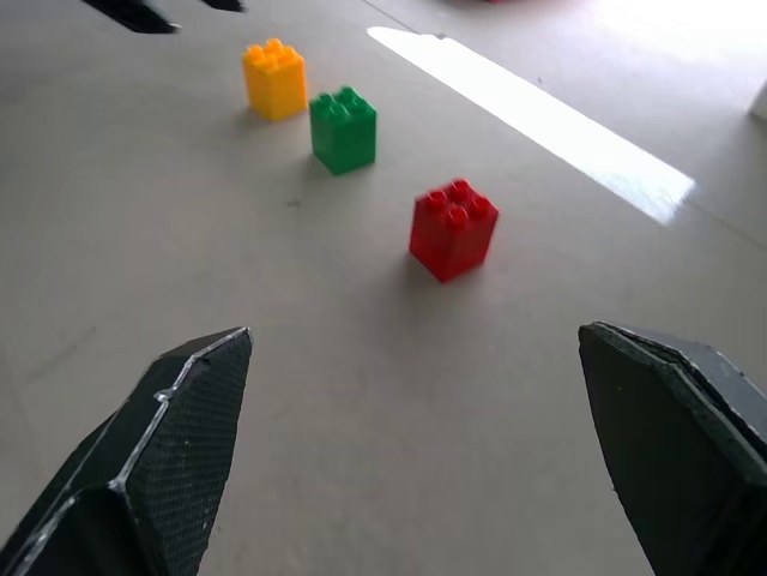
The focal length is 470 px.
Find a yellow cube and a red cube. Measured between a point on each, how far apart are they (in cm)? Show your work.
Yellow cube: at (276, 69), depth ~ 30.2 cm
Red cube: at (453, 219), depth ~ 21.9 cm
Difference across the image ~ 14.9 cm
Depth difference = 30.2 - 21.9 = 8.3 cm
Straight-line distance = sqrt(difference across the image**2 + depth difference**2) = sqrt(14.9**2 + 8.3**2) = 17.1 cm
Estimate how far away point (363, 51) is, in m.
0.39
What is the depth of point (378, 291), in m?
0.24
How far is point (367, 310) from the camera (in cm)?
23.1
